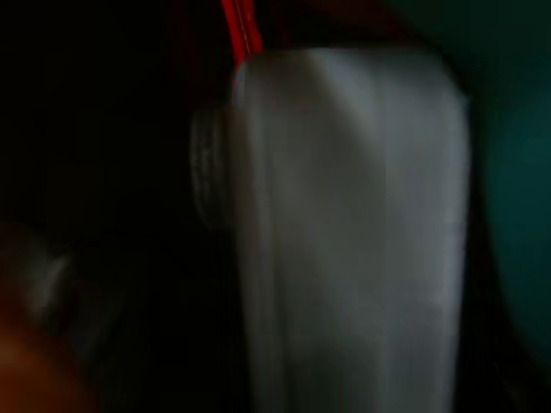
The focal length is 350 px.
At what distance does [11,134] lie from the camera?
80mm

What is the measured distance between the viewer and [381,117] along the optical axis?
50 millimetres

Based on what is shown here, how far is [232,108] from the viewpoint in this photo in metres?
0.050

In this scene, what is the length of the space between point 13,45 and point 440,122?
0.093 meters

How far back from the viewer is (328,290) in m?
0.074

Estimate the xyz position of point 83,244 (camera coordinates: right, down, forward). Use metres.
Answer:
(-0.043, 0.008, 0.077)

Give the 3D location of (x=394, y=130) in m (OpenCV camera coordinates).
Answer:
(0.017, -0.011, 0.050)

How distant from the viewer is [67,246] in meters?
0.076

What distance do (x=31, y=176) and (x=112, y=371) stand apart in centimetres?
5.0

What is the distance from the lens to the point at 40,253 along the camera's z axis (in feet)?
0.243

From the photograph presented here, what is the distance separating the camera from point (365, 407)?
0.199 feet

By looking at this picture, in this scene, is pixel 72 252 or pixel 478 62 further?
pixel 72 252

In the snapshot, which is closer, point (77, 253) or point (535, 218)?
point (535, 218)

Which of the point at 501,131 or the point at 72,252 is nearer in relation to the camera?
the point at 501,131

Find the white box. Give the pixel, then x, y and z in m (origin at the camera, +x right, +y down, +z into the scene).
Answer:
(343, 236), at (0.012, 0.005, 0.062)

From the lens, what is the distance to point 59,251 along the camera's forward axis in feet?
0.247

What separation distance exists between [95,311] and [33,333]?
0.035ft

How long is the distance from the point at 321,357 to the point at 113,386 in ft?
0.122
